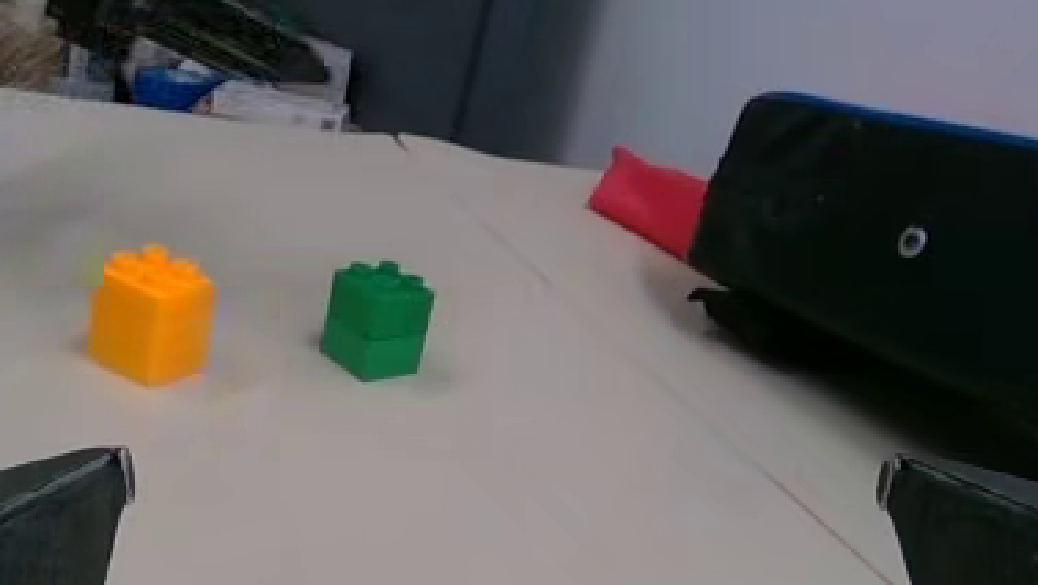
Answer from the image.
<question>If the arm carries something sideways from the green brick @ (x=374, y=361) to the orange brick @ (x=155, y=306), which direction does it move across the picture, left or right?
(1) right (2) left</question>
<answer>(2)</answer>
<question>In the camera image, which way should you not move to go from the green brick @ (x=374, y=361) toward the orange brick @ (x=155, y=306), right or left?
(1) right (2) left</question>
<answer>(1)</answer>
